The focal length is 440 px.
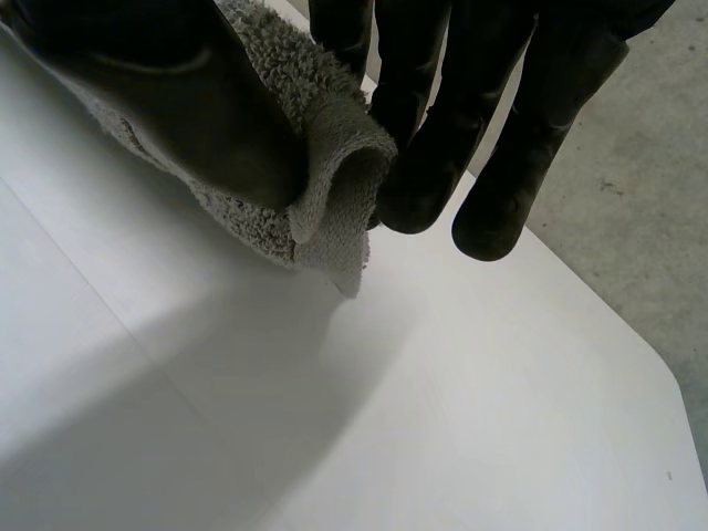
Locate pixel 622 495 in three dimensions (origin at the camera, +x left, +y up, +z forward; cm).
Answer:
(-19.7, -16.9, 31.2)

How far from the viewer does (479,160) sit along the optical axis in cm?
61.4

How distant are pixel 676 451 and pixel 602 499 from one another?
7.26 inches

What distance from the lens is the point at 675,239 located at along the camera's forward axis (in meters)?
0.530

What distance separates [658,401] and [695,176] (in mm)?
262

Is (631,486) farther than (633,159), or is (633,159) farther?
(633,159)

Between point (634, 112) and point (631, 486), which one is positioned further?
point (634, 112)

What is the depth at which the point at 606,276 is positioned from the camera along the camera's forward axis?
58.1 centimetres

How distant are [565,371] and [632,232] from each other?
27.5 cm

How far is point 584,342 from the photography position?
1.484 feet

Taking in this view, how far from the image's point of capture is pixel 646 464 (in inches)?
14.23

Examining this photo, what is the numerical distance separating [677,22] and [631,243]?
0.252 metres

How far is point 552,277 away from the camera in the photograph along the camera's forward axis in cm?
53.3

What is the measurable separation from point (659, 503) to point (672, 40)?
0.468 meters

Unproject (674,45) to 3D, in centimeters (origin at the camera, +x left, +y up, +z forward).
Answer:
(-35.7, 23.8, 47.6)

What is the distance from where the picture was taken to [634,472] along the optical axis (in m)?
0.340

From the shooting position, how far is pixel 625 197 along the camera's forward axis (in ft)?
1.779

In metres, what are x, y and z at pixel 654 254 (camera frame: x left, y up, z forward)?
(-0.385, 0.009, 0.546)

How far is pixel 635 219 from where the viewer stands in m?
0.544

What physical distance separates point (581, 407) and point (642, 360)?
0.235 meters

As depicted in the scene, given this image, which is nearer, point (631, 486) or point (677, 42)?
point (631, 486)
